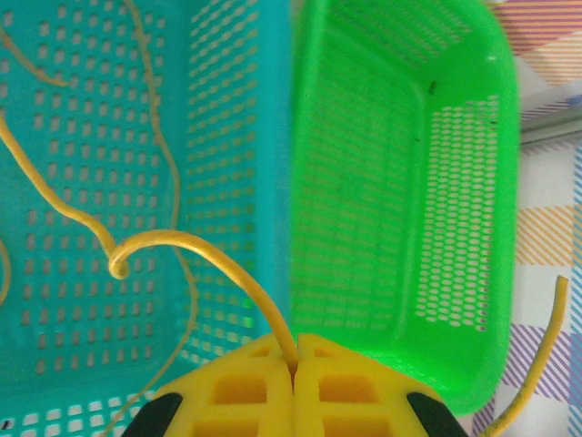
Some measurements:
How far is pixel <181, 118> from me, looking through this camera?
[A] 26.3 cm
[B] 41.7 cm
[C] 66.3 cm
[A] 26.3 cm
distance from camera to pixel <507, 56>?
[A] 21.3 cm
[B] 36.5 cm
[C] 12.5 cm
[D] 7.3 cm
[B] 36.5 cm
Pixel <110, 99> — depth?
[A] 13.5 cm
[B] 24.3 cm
[B] 24.3 cm
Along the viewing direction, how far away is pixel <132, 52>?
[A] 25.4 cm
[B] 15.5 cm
[A] 25.4 cm
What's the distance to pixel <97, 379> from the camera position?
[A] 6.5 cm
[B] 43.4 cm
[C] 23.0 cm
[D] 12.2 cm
[C] 23.0 cm
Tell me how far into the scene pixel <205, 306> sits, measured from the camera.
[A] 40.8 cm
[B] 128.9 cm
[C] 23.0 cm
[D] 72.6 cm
[C] 23.0 cm
